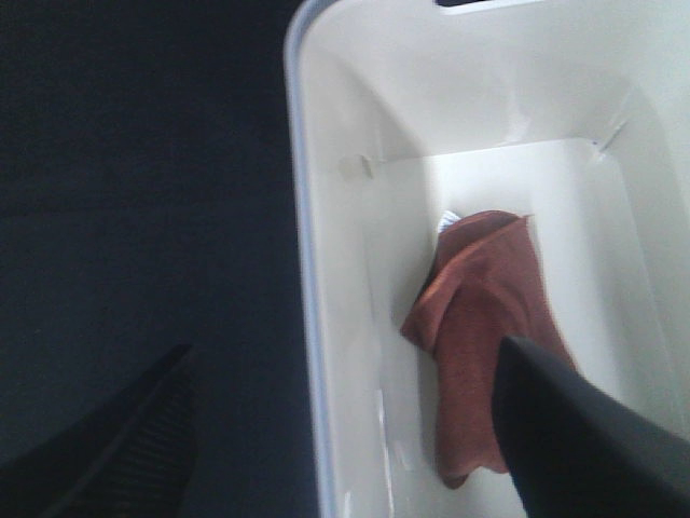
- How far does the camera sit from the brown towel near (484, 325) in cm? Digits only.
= 39.5
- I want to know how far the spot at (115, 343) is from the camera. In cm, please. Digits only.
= 46.1
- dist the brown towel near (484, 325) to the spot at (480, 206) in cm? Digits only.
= 11.0
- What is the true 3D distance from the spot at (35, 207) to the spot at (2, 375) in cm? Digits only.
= 15.0
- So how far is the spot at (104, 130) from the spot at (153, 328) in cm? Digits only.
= 20.0
